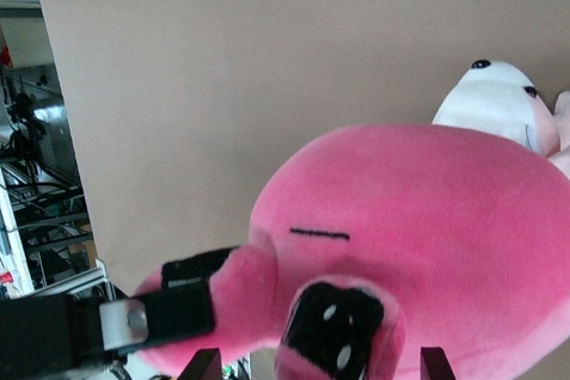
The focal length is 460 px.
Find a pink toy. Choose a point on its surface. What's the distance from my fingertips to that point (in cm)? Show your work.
Where the fingertips would meet: pixel (320, 365), depth ≈ 16.4 cm
Pink toy: pixel (402, 239), depth ≈ 18.6 cm
Ahead = object depth − fingertip depth = 18.6 − 16.4 = 2.2 cm
Right of the fingertips ≈ 3.1 cm
Down from the fingertips ≈ -4.3 cm
Straight-line distance = √(ahead² + right² + down²) = √(2.2² + 3.1² + (-4.3)²) = 5.7 cm
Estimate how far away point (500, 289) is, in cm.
18.0
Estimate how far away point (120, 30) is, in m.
0.97
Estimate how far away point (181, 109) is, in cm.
90.3
